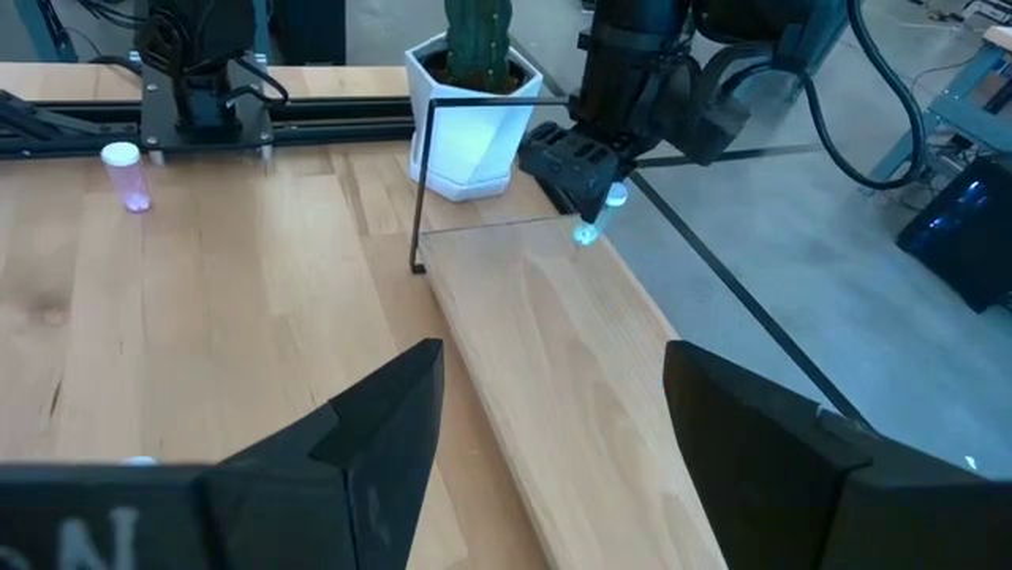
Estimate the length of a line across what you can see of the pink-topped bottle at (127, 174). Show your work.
Real size ~ 6.4 cm
Edge pixels: (115, 143), (143, 211)
Apparent size = sqrt((143 - 115)**2 + (211 - 143)**2) = 74 px
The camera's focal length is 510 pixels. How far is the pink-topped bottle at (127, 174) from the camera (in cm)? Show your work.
Distance from the camera = focal length * real size / apparent size = 510 * 6.4 / 74 = 44.1 cm
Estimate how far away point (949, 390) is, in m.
1.833
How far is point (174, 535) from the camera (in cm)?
3.5
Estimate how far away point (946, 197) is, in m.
2.315
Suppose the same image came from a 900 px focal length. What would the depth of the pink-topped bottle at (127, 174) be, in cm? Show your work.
Distance from the camera = focal length * real size / apparent size = 900 * 6.4 / 74 = 77.8 cm
